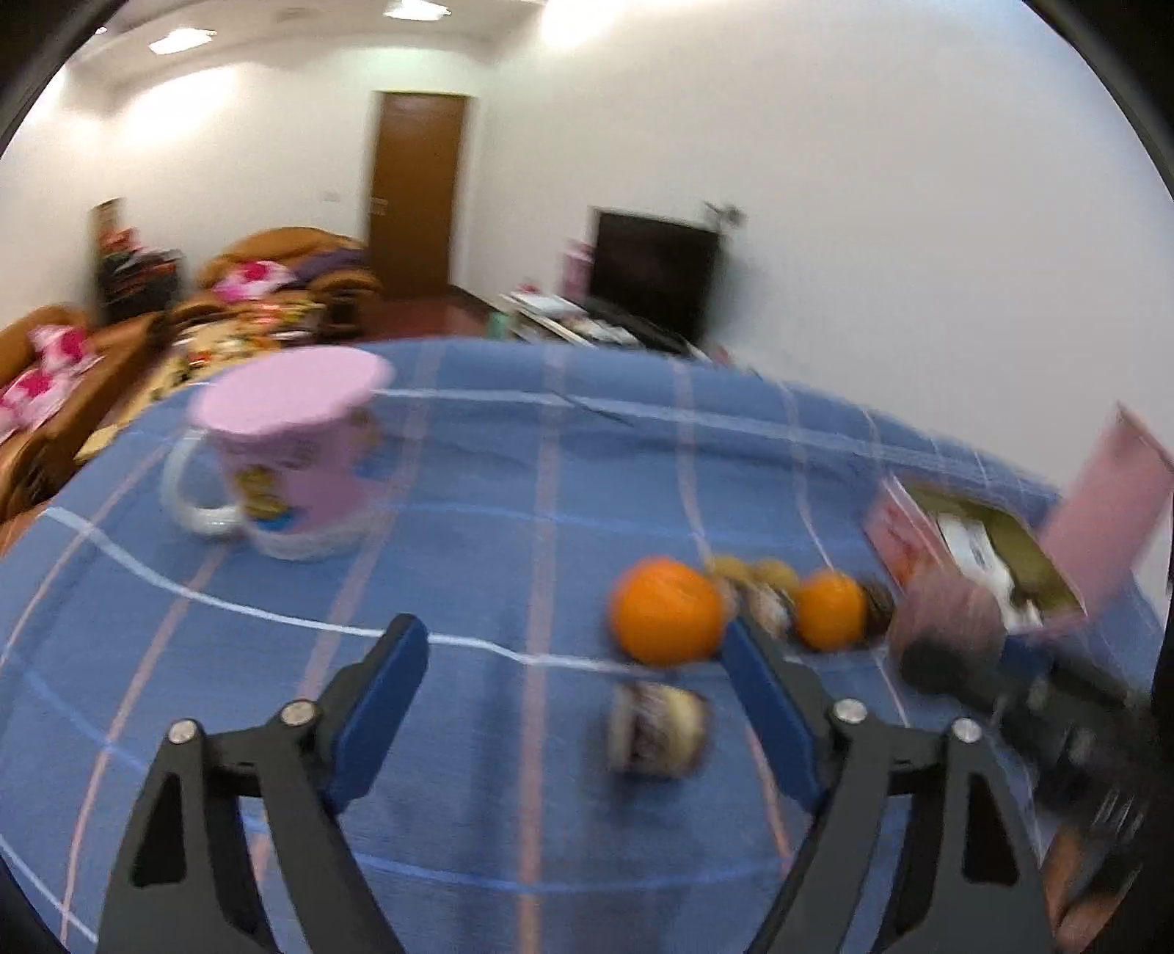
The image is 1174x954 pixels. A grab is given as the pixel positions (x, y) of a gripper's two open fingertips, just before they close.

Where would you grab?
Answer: [[574, 724], [719, 758]]

